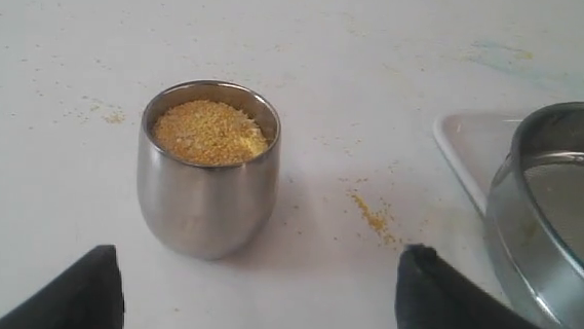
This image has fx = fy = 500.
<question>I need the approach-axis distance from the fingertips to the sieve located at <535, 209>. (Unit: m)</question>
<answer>0.123 m.</answer>
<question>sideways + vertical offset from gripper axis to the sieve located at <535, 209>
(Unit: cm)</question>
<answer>Right: 13.6 cm; down: 4.5 cm.</answer>
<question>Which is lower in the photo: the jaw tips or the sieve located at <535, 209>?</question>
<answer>The jaw tips.</answer>
